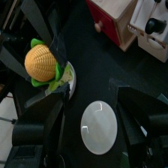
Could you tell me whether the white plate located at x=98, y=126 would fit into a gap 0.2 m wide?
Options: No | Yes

Yes

